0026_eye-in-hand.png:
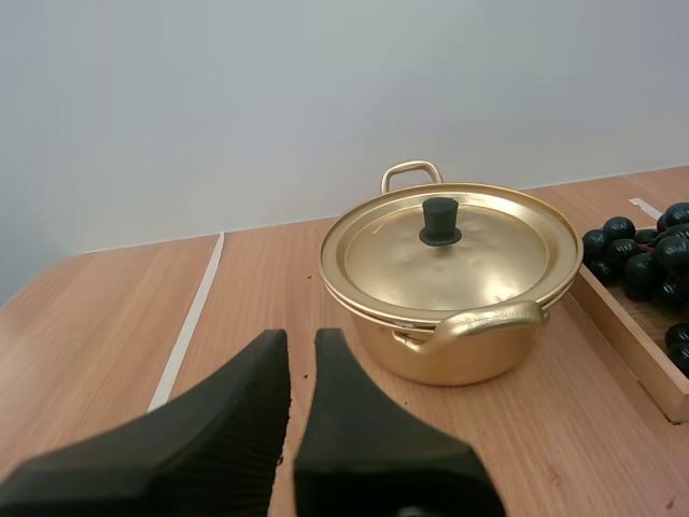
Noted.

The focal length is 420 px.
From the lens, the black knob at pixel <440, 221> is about 26.7 cm away.
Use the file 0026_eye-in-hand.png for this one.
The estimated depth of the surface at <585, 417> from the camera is 24.2 cm.
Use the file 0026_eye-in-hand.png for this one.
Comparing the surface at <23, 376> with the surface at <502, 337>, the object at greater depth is the surface at <23, 376>.
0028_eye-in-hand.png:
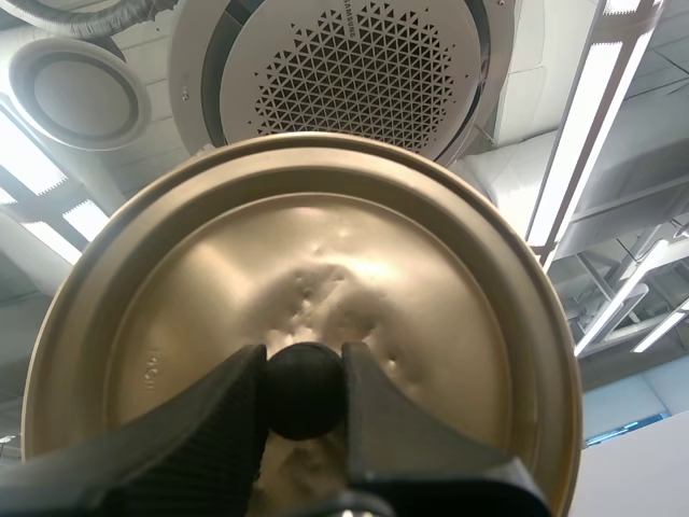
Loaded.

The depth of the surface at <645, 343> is 504.1 cm.
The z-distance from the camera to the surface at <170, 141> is 210.0 cm.
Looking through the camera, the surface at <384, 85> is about 119.1 cm away.
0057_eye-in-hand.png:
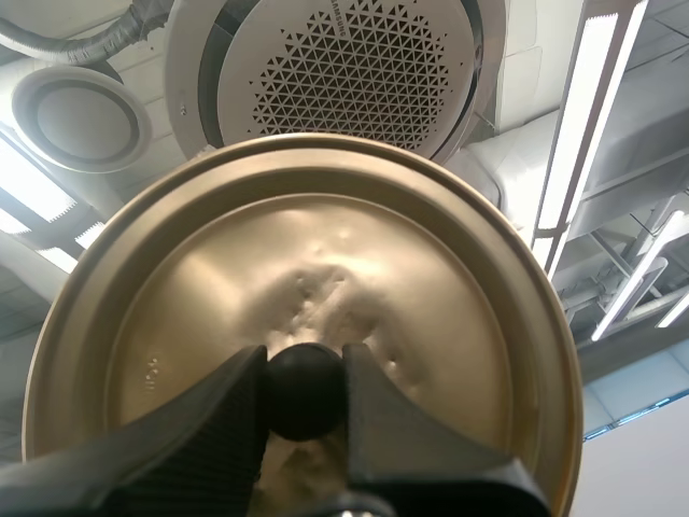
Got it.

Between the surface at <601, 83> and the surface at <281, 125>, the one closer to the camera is the surface at <281, 125>.
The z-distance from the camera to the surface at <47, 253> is 135.2 cm.
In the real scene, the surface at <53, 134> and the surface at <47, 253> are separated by 42.6 cm, point to point.
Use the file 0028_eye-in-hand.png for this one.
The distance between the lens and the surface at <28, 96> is 108.7 cm.
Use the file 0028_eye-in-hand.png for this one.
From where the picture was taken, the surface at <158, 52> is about 167.3 cm away.
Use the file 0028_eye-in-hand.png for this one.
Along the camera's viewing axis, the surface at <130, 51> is 166.9 cm out.
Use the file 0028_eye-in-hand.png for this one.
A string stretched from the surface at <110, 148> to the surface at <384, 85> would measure 82.1 cm.
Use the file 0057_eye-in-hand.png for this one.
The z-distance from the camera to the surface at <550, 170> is 185.1 cm.
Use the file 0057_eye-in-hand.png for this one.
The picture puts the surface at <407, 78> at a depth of 121.4 cm.
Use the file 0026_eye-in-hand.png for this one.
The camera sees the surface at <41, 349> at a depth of 36.3 cm.
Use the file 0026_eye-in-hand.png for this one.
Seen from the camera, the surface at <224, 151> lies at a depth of 45.4 cm.
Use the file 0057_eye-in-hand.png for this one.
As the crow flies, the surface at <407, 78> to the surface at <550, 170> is 97.2 cm.
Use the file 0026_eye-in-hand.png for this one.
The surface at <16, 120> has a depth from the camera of 42.5 cm.
